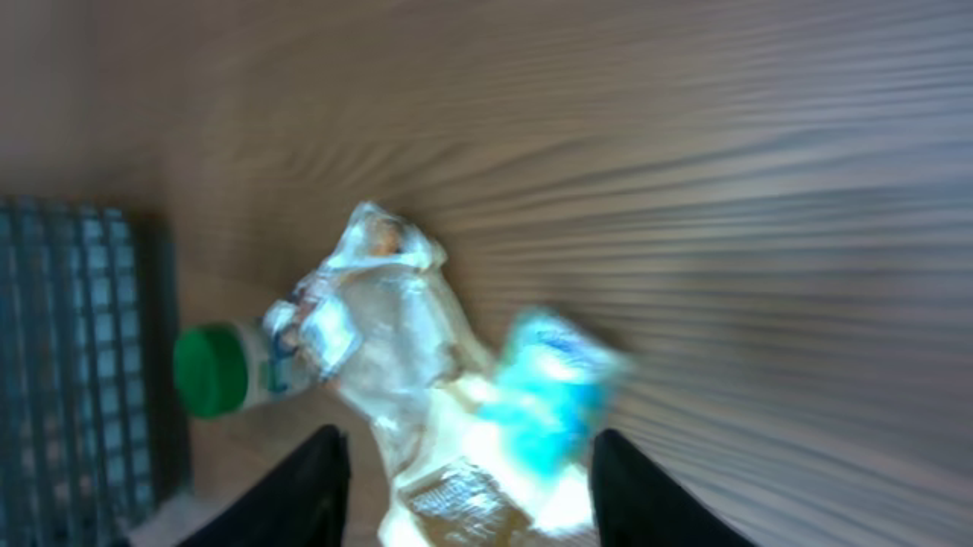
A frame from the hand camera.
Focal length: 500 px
the teal packet near (558, 374) width across - 52 millimetres
depth to the teal packet near (558, 374) - 225 millimetres
